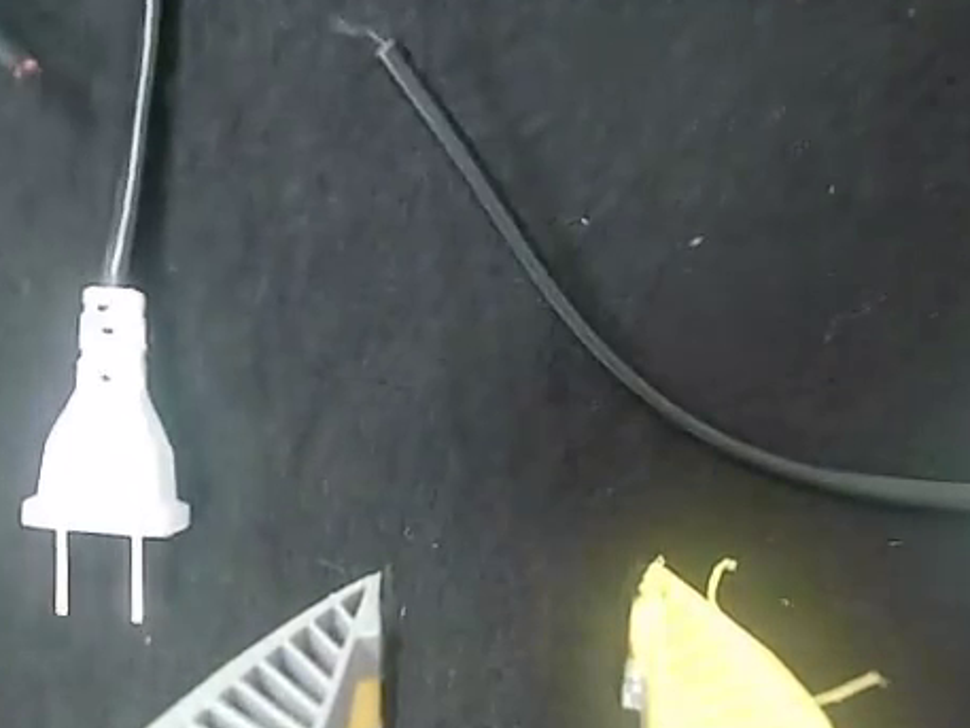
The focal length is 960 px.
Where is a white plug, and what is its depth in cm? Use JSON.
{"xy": [105, 480], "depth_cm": 15.4}
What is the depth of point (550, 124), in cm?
16.2
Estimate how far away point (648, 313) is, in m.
0.163
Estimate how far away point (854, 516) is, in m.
0.164
